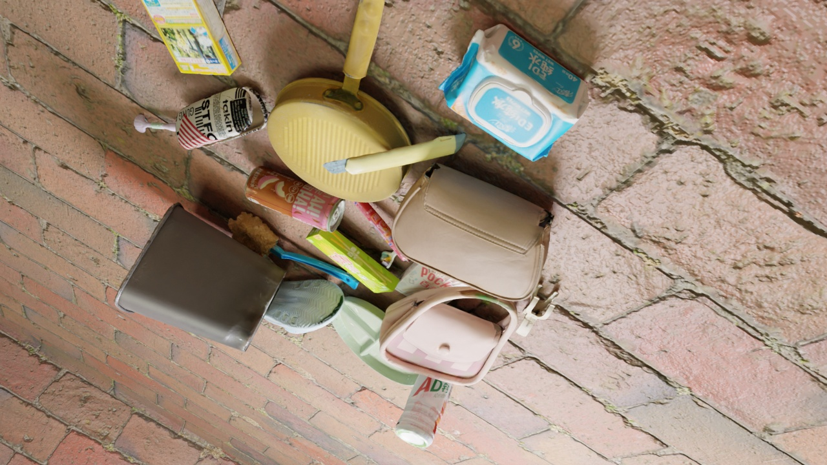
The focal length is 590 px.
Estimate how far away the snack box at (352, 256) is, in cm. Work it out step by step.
Opposite edges: (313, 228), (393, 290)
Physical size across the view ≈ 16.8 cm
Size in the image = √((393 − 313)² + (290 − 228)²) = 101 px
Distance from the camera = focal length × physical size ÷ size in the image = 590 × 16.8 ÷ 101 = 98.1 cm
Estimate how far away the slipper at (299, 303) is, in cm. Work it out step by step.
Opposite edges: (268, 306), (341, 306)
Physical size across the view ≈ 13.9 cm
Size in the image = 341 − 268 = 73 px
Distance from the camera = focal length × physical size ÷ size in the image = 590 × 13.9 ÷ 73 = 112.3 cm
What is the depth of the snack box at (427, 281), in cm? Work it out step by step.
Opposite edges: (397, 291), (460, 281)
Physical size across the view ≈ 10.3 cm
Size in the image = √((460 − 397)² + (291 − 281)²) = 64 px
Distance from the camera = focal length × physical size ÷ size in the image = 590 × 10.3 ÷ 64 = 95.0 cm
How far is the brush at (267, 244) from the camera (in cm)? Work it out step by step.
Opposite edges: (237, 216), (355, 289)
Physical size across the view ≈ 24.9 cm
Size in the image = √((355 − 237)² + (289 − 216)²) = 139 px
Distance from the camera = focal length × physical size ÷ size in the image = 590 × 24.9 ÷ 139 = 105.7 cm
